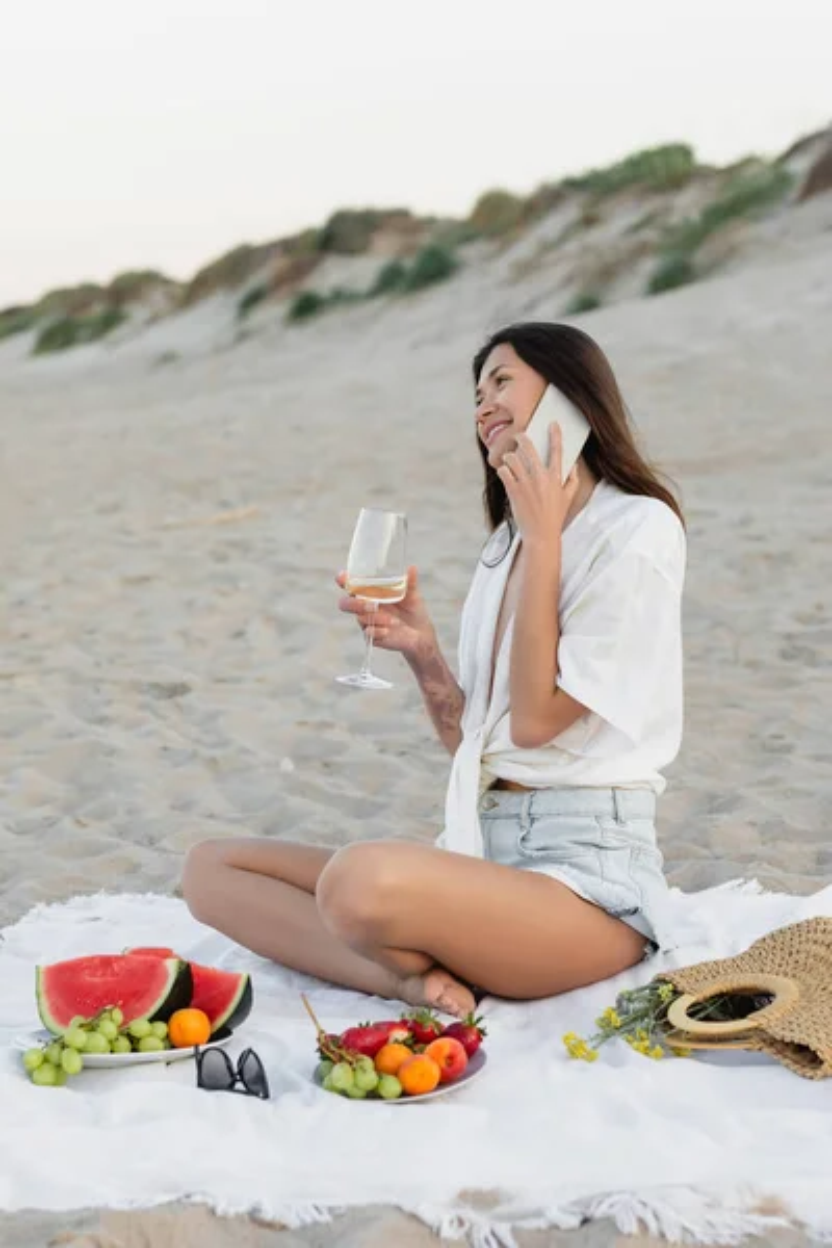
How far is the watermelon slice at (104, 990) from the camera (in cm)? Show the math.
Endpoints: (36, 1000), (192, 977)
Real size ~ 34.0 cm
Apparent size = sqrt((192 - 36)**2 + (1000 - 977)**2) = 158 px
Focal length ~ 1580 px
Depth = focal length * real size / apparent size = 1580 * 34.0 / 158 = 340.0 cm
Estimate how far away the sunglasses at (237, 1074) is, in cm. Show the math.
Endpoints: (196, 1074), (266, 1074)
Real size ~ 13.9 cm
Apparent size = 266 - 196 = 70 px
Depth = focal length * real size / apparent size = 1580 * 13.9 / 70 = 313.7 cm
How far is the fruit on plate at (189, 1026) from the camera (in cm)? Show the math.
Endpoints: (167, 1028), (211, 1028)
Real size ~ 9.1 cm
Apparent size = 211 - 167 = 44 px
Depth = focal length * real size / apparent size = 1580 * 9.1 / 44 = 326.8 cm
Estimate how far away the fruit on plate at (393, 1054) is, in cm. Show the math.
Endpoints: (316, 1044), (483, 1065)
Real size ~ 33.1 cm
Apparent size = sqrt((483 - 316)**2 + (1065 - 1044)**2) = 168 px
Depth = focal length * real size / apparent size = 1580 * 33.1 / 168 = 311.3 cm
